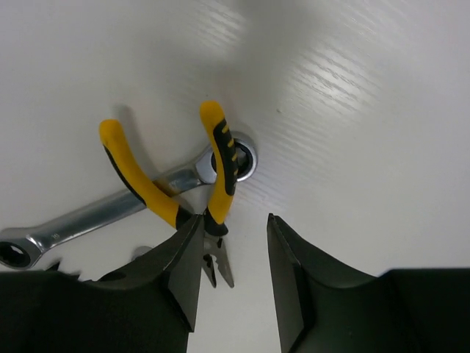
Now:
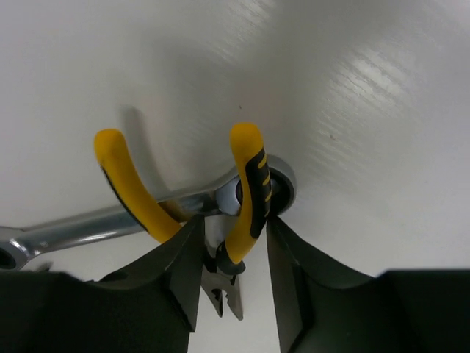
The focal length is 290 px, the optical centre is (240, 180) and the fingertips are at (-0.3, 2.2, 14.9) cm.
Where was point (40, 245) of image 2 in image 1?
[53, 237]
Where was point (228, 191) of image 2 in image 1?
[205, 163]
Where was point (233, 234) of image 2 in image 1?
[213, 197]
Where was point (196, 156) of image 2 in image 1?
[178, 139]
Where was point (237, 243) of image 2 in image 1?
[217, 203]
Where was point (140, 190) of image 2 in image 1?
[138, 170]
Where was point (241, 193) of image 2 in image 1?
[215, 159]
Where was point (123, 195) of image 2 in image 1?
[125, 174]
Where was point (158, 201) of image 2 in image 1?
[151, 180]
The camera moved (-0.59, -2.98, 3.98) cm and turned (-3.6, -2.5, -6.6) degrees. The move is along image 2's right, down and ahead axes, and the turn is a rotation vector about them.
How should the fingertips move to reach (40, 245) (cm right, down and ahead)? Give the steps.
Match in image 1: (53, 237)
Lens distortion: small
Without the rotation = (53, 237) rotated by (3.6, 2.5, 6.6) degrees = (68, 197)
Disparity in y = 197 - 245 = -48 px
Pixels from centre = 197 - 180 = 17 px
Depth = (focal length · move down - pixels from centre · move ahead) / disparity = (290 · (-2.98) - 17 · 3.98) / (-48) = (-864.2 - 67.66) / (-48) = -931.86 / (-48) = 19.4 cm
Right of the camera ≈ -13.6 cm
Down from the camera ≈ 4.4 cm
Offset = (right, down, depth) - fingertips = (-13.6, 4.4, 19.4) - (-0.3, 2.2, 14.9) = (-13.3, 2.2, 4.5) cm
Between the fingers? no
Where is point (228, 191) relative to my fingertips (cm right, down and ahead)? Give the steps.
Match in image 1: (205, 163)
Lens distortion: small
Without the rotation = (205, 163) rotated by (3.6, 2.5, 6.6) degrees = (221, 142)
Disparity in y = 142 - 191 = -49 px
Pixels from centre = 142 - 180 = -38 px
Depth = (focal length · move down - pixels from centre · move ahead) / disparity = (290 · (-2.98) - (-38) · 3.98) / (-49) = (-864.2 - (-151.24)) / (-49) = -712.96 / (-49) = 14.6 cm
Right of the camera = (x - centre x) · depth / focal length = (228 - 240) · 14.6 / 290 = -0.6 cm
Down from the camera = (y - centre y) · depth / focal length = (191 - 180) · 14.6 / 290 = 0.6 cm
Offset = (right, down, depth) - fingertips = (-0.6, 0.6, 14.6) - (-0.3, 2.2, 14.9) = (-0.3, -1.6, -0.3) cm
Between the fingers? maybe
